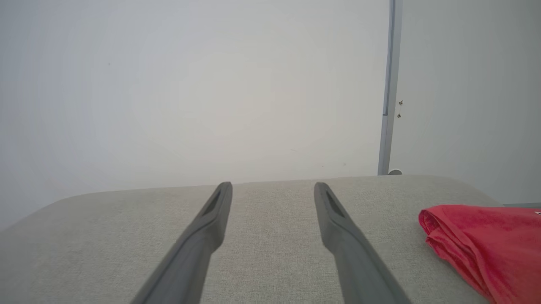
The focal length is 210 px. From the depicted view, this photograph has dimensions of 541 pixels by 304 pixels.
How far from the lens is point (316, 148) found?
2.069 ft

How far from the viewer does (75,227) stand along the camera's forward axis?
40.3 centimetres

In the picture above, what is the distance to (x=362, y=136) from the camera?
605mm

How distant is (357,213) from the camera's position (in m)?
0.33

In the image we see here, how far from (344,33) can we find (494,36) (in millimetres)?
403

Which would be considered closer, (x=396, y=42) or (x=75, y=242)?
(x=75, y=242)

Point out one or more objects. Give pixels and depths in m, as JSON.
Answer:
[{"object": "folded red cloth", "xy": [486, 242], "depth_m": 0.216}]

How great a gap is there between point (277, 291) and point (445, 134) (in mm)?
681

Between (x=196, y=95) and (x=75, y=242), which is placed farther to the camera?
(x=196, y=95)

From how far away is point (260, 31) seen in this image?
508 mm

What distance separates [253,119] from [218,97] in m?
0.11

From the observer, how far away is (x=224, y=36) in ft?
1.68

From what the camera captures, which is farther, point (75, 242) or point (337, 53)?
point (337, 53)

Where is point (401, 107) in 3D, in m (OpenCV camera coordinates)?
(0.388, -0.132, 0.604)

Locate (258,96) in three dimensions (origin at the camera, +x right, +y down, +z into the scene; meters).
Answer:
(-0.030, -0.154, 0.581)

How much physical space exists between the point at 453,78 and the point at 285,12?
49.3 cm

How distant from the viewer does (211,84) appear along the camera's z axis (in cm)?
56.4

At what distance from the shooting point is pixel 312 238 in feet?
0.96
